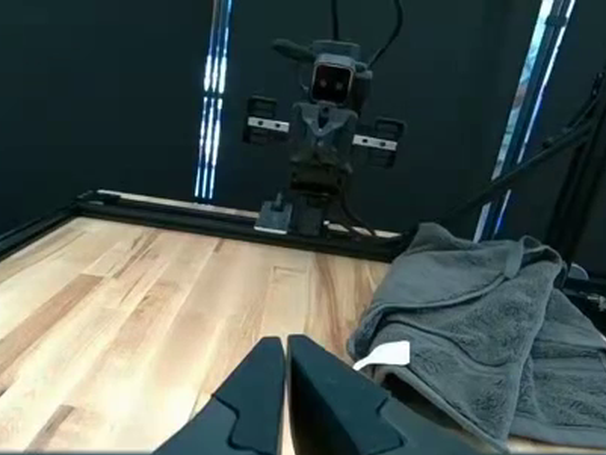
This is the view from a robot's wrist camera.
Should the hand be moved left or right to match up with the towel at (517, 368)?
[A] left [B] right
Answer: [B]
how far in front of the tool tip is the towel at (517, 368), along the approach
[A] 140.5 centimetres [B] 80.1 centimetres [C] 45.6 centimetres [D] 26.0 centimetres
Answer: [D]
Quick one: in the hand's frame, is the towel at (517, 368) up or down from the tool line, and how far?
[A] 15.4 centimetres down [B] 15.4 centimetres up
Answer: [A]
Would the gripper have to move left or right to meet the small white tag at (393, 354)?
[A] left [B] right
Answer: [B]
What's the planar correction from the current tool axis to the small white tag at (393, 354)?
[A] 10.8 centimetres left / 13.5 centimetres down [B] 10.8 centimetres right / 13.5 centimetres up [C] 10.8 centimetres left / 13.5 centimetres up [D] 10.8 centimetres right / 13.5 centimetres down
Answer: [D]
